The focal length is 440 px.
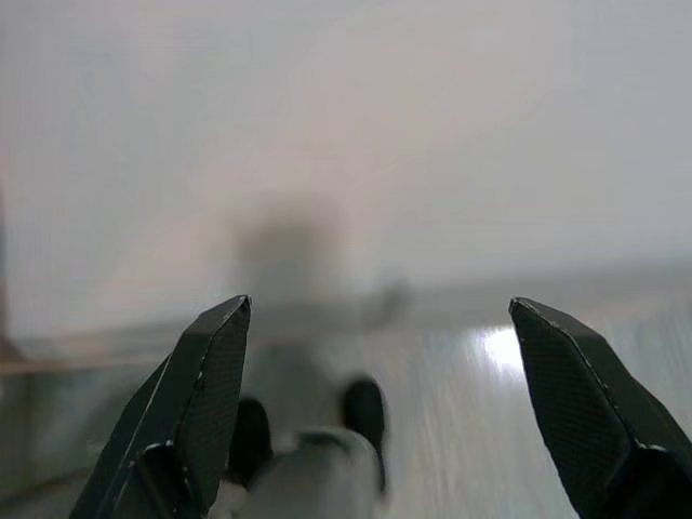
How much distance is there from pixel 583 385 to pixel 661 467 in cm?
1.5

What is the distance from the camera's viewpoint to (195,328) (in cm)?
8.8

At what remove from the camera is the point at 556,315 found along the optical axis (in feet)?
0.311

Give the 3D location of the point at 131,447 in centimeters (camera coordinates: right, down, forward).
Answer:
(-3.2, 2.9, 6.5)

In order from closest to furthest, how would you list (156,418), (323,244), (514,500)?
1. (156,418)
2. (323,244)
3. (514,500)

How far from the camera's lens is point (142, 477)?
64mm

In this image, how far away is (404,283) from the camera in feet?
0.758

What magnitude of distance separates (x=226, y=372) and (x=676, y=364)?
0.726 metres

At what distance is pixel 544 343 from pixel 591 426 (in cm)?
2.1

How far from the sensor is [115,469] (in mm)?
62

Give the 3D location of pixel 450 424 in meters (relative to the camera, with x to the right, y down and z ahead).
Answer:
(0.152, 0.245, 0.623)

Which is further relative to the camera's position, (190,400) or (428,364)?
(428,364)

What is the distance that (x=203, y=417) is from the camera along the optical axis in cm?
7.6

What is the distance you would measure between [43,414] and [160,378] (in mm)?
971

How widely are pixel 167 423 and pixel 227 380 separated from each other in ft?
0.075

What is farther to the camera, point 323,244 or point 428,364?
point 428,364

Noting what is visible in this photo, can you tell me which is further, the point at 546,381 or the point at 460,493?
the point at 460,493

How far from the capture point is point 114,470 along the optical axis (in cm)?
6.2

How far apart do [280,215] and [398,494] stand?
53.8 cm

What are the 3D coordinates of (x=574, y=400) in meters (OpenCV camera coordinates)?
(0.042, 0.027, 0.079)

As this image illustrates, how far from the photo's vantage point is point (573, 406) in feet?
0.261

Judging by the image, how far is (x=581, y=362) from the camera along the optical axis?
0.255ft

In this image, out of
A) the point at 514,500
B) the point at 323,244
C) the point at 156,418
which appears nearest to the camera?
the point at 156,418
